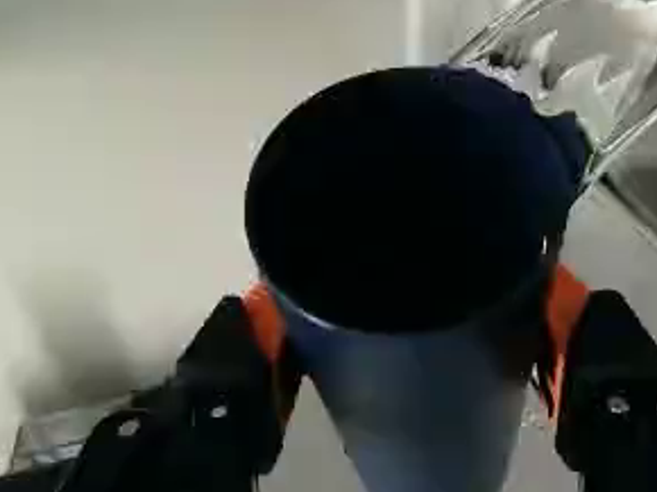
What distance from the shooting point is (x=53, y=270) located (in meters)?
0.571

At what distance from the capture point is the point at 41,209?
529 millimetres

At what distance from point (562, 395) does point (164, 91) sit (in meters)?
0.432

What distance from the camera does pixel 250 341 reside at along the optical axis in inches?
5.80

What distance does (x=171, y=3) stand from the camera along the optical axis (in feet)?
1.425

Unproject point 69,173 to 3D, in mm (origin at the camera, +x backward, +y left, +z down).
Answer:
(-511, 223, -66)

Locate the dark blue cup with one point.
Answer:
[429, 427]

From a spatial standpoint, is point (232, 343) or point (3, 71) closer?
point (232, 343)

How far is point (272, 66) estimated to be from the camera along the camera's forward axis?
480 millimetres

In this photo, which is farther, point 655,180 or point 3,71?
point 3,71

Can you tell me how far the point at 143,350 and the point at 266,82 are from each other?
34.1cm

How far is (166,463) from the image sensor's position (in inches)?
5.09

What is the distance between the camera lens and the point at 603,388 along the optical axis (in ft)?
0.395

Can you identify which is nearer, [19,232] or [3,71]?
[3,71]

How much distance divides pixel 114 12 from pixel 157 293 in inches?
11.48

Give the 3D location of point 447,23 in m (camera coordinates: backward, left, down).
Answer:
(-0.450, -0.104, -0.196)

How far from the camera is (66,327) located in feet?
2.024

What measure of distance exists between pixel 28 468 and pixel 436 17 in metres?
0.525
